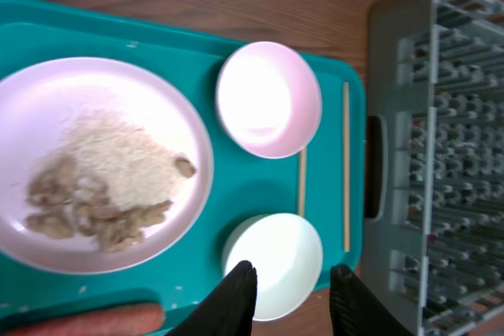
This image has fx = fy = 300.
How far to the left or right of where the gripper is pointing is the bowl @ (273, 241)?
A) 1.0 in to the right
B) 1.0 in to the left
B
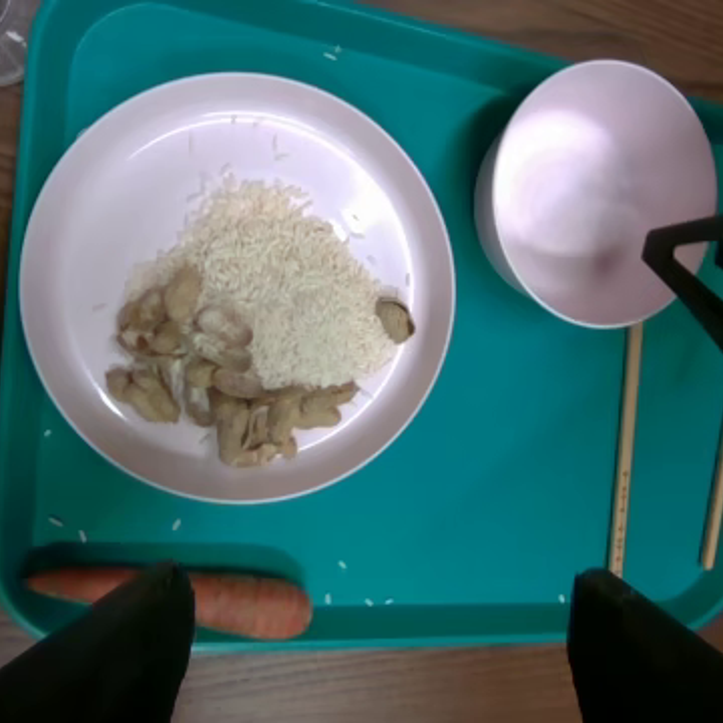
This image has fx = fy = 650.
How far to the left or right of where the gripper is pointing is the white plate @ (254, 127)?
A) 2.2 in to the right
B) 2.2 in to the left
B
